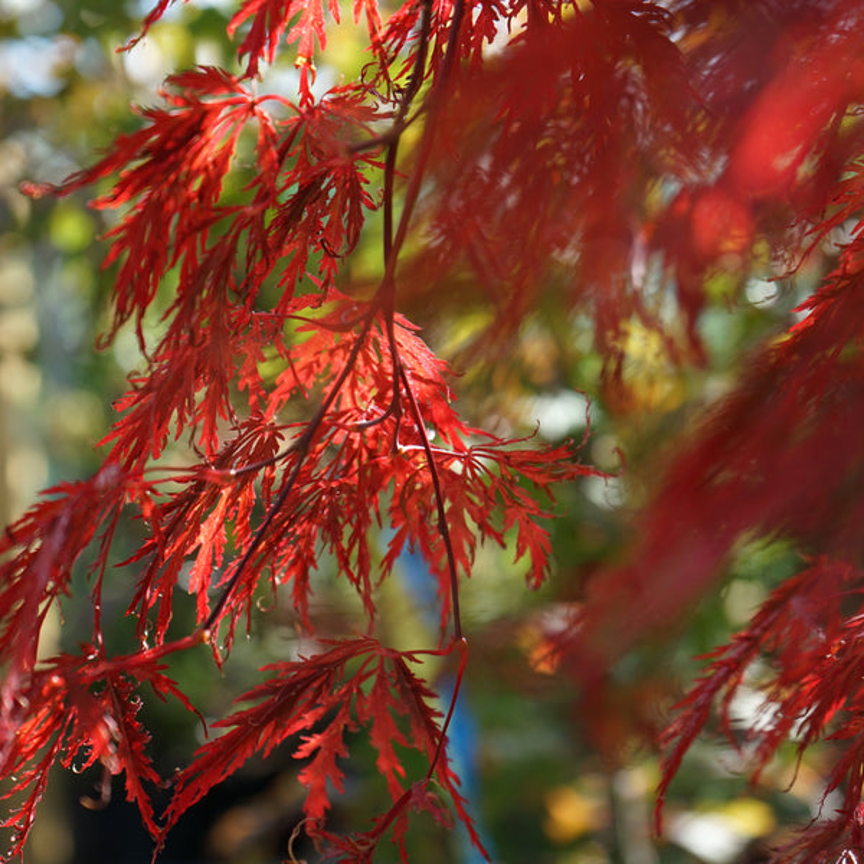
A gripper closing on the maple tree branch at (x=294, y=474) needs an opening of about 0.3 cm.
